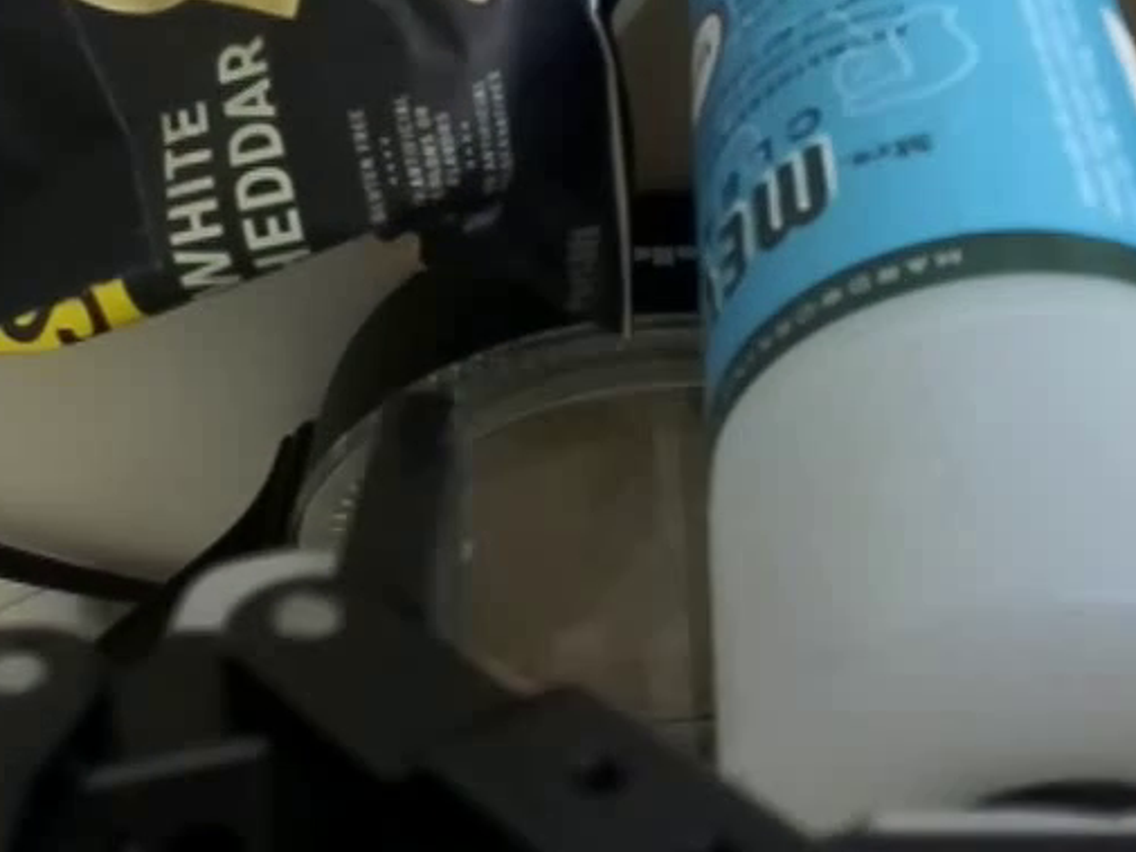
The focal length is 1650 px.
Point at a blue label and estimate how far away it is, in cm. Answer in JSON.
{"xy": [934, 133], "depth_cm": 19.0}
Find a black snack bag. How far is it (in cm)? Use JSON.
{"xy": [86, 5], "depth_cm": 24.5}
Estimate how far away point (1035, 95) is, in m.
0.195
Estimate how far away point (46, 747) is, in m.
0.099
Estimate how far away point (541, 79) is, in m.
0.244
